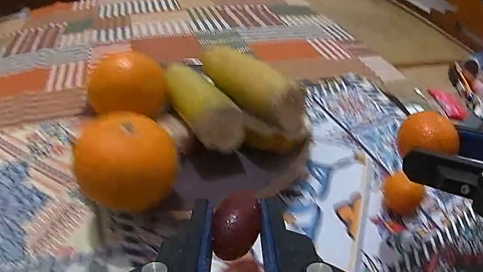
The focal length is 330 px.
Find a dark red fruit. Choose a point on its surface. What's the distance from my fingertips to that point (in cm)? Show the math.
Where the fingertips would meet: at (238, 210), depth ≈ 13.1 cm
Dark red fruit: at (236, 224), depth ≈ 11.3 cm
Forward = object depth - fingertip depth = 11.3 - 13.1 = -1.8 cm
Right of the fingertips ≈ -0.1 cm
Down from the fingertips ≈ 0.1 cm
Straight-line distance = √(forward² + right² + down²) = √((-1.8)² + (-0.1)² + 0.1²) = 1.8 cm
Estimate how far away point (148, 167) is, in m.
0.175
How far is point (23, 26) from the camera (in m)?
0.944
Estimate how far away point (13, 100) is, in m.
0.615
